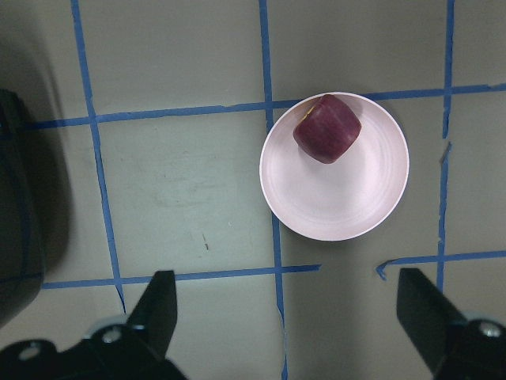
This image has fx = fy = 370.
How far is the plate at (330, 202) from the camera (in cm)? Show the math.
Actual size ≈ 19.4 cm
Edges: (259, 166), (408, 166)
Size in pixels = 408 - 259 = 149 px
Distance from the camera = focal length · actual size / size in pixels = 370 · 19.4 / 149 = 48.2 cm
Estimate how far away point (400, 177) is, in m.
0.49
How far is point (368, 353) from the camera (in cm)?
57.0
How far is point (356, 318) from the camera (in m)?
0.56
